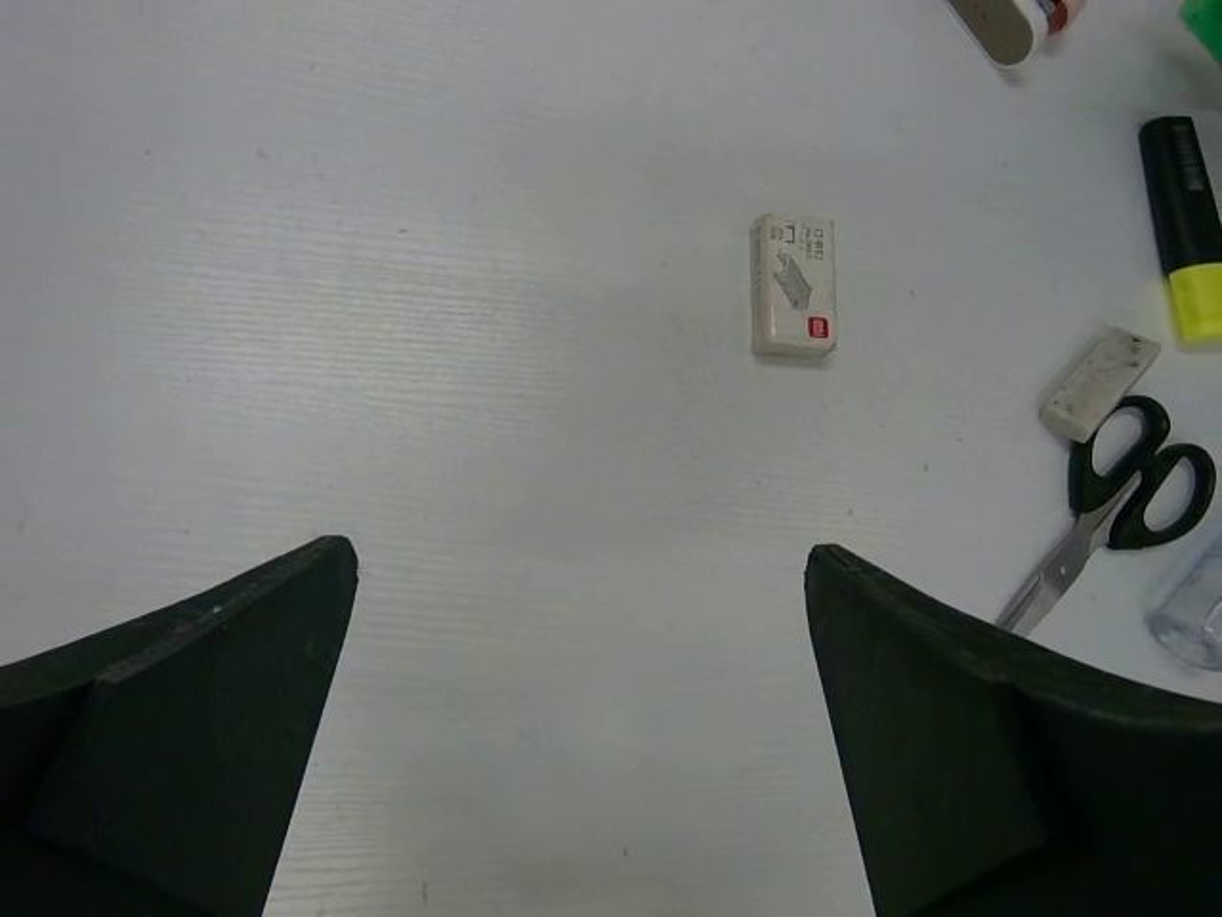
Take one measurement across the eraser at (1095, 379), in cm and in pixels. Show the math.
True size ≈ 2.1 cm
Opposite edges: (1078, 365), (1119, 399)
Size in the image = √((1119 - 1078)² + (399 - 365)²) = 53 px
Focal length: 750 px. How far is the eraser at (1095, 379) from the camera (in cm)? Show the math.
Depth = focal length × true size / size in the image = 750 × 2.1 / 53 = 29.7 cm
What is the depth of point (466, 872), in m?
0.26
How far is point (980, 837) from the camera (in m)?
0.08
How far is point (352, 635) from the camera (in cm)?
26.3
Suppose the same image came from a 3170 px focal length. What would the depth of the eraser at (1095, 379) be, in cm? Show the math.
Depth = focal length × true size / size in the image = 3170 × 2.1 / 53 = 125.6 cm
